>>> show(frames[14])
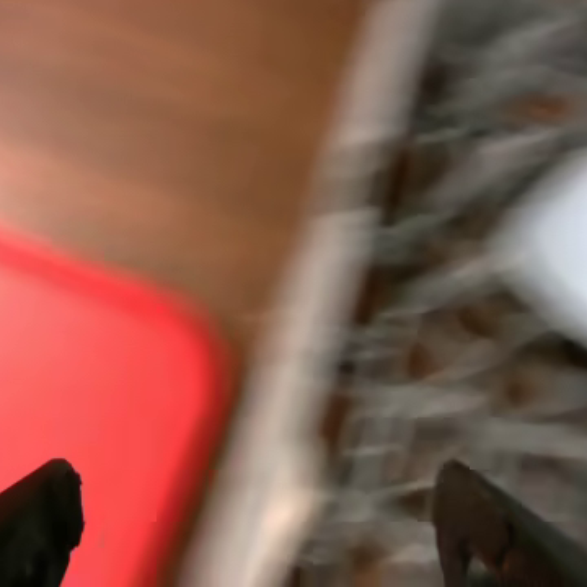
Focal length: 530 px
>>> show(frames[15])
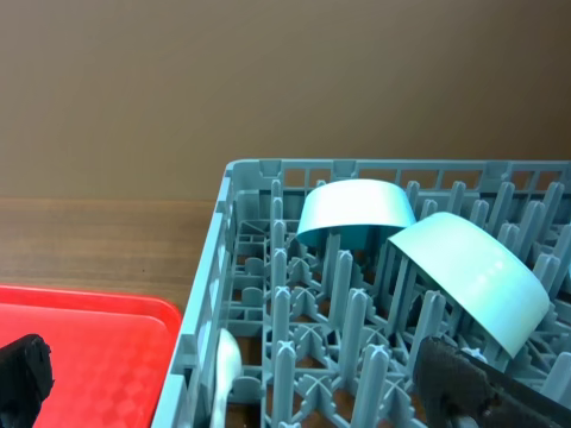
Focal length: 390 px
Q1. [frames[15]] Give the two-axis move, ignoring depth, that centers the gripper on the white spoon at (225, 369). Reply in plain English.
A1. 0.5 centimeters left and 14.2 centimeters down.

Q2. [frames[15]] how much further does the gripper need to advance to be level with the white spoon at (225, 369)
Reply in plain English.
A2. About 12.9 centimeters along the axis.

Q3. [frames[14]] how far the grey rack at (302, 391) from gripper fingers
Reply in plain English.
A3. The gap is 16.1 centimeters.

